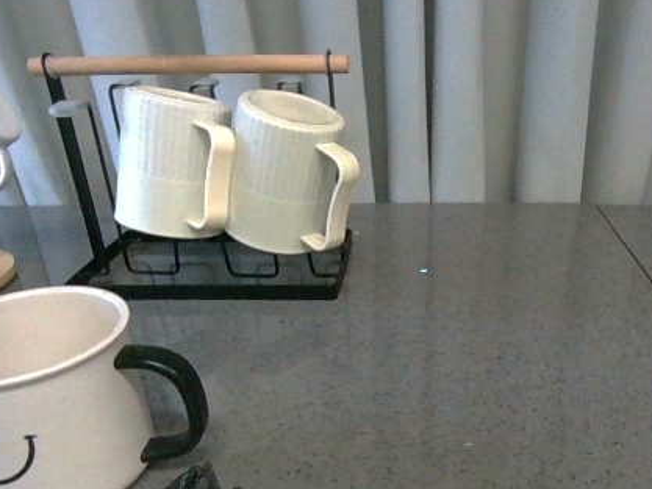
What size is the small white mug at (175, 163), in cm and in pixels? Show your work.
True span: about 10.3 cm
Opposite edges: (171, 236), (179, 91)
Span in the image = sqrt((179 - 171)^2 + (236 - 91)^2) = 145 px
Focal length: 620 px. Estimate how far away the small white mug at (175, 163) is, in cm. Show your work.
Distance from the camera = focal length * true span / span in the image = 620 * 10.3 / 145 = 44.0 cm
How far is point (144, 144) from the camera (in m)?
0.438
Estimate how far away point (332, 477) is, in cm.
32.8
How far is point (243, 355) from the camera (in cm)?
43.5
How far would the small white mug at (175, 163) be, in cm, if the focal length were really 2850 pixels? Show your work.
Distance from the camera = focal length * true span / span in the image = 2850 * 10.3 / 145 = 202.4 cm
